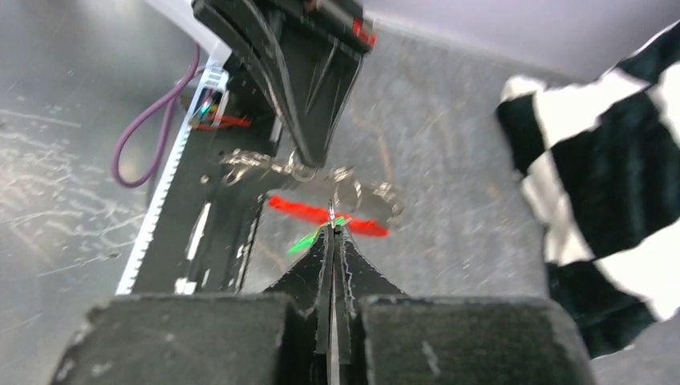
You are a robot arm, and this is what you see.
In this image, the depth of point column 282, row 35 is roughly 21 cm.
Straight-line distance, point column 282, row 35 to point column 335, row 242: 15 cm.
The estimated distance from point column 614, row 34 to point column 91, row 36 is 88 cm.
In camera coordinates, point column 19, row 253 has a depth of 37 cm.
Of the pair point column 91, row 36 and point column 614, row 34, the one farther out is point column 614, row 34.
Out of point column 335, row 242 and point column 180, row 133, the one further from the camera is point column 180, row 133.
